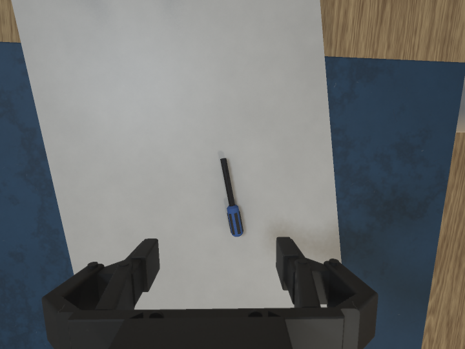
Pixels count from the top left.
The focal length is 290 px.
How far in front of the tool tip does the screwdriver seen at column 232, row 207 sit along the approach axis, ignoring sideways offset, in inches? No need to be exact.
9 inches

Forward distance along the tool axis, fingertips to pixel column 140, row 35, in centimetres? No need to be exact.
26 centimetres

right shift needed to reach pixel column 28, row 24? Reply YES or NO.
NO

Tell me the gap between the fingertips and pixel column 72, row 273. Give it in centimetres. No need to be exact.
37 centimetres

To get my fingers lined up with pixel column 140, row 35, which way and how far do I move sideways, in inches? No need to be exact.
Left by 5 inches

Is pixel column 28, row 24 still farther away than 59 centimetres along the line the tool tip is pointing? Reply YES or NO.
NO

